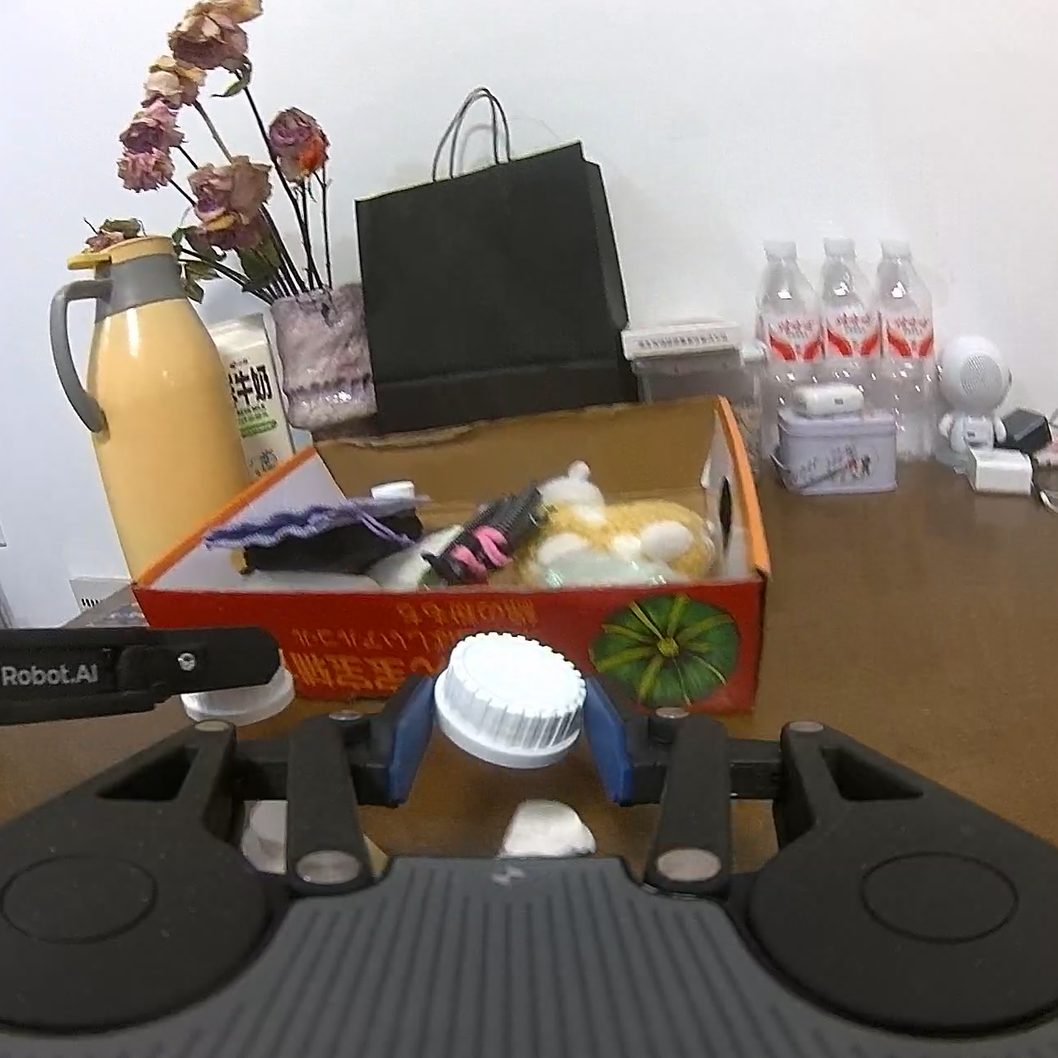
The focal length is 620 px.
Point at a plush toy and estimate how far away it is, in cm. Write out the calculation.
Pixel: (667, 535)
Endpoints: (543, 524), (705, 519)
Span in the image = sqrt((705 - 543)^2 + (524 - 519)^2) = 162 px
Real span: about 8.1 cm
Distance = focal length * real span / span in the image = 620 * 8.1 / 162 = 31.0 cm
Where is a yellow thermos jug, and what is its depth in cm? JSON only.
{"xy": [153, 404], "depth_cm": 42.4}
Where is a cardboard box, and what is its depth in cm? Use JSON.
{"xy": [676, 643], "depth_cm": 22.7}
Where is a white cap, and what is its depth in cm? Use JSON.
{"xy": [511, 699], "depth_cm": 13.1}
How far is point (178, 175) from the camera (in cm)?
64.6
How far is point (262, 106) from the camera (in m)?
0.616
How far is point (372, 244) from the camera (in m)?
0.557
